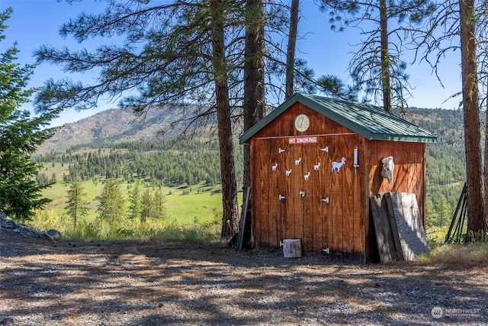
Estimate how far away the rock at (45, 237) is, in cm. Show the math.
Edge pixels: (39, 235), (53, 239)
Actual span: about 32.8 cm
Span in the image = sqrt((53 - 39)^2 + (239 - 235)^2) = 15 px
Focal length: about 420 px
Depth = focal length * actual span / span in the image = 420 * 32.8 / 15 = 918.4 cm
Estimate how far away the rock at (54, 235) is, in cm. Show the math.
Edge pixels: (46, 233), (61, 233)
Actual span: about 35.1 cm
Span in the image = 61 - 46 = 15 px
Depth = focal length * actual span / span in the image = 420 * 35.1 / 15 = 982.8 cm
